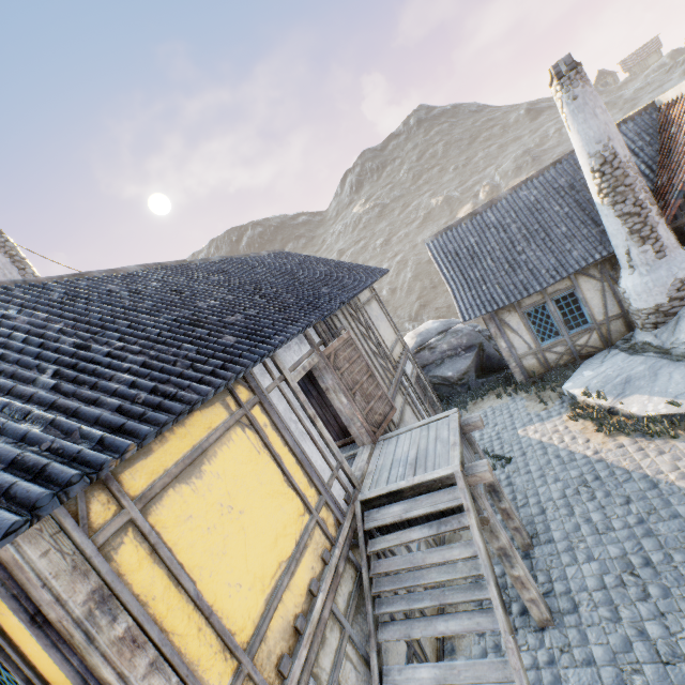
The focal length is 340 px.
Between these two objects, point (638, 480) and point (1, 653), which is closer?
point (1, 653)

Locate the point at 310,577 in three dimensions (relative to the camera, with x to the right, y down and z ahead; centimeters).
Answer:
(-39, 290, 423)

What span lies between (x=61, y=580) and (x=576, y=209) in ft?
44.9

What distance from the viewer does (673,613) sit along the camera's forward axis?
15.3 ft

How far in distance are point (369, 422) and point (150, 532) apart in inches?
186

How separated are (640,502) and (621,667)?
2.84 metres

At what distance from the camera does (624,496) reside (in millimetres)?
6516

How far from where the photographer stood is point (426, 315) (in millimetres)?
40469

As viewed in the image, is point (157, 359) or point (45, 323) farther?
point (45, 323)

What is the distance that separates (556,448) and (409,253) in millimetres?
51639

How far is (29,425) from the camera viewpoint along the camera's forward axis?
2.64m

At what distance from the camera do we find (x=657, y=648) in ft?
14.6

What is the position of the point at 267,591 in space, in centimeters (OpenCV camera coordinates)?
(-80, 265, 365)

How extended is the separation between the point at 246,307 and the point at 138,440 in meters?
3.79

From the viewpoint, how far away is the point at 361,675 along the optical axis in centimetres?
415

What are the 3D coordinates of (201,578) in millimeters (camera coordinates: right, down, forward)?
(-1299, 2178, 3160)

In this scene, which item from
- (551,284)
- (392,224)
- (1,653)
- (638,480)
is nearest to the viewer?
(1,653)

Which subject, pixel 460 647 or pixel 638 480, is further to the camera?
pixel 638 480

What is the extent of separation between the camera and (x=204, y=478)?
3635 millimetres

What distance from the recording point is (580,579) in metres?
5.66

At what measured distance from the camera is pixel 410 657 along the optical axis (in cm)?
502

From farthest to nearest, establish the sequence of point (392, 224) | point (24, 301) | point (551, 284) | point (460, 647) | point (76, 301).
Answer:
point (392, 224) → point (551, 284) → point (460, 647) → point (76, 301) → point (24, 301)

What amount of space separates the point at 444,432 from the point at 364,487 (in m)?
1.68
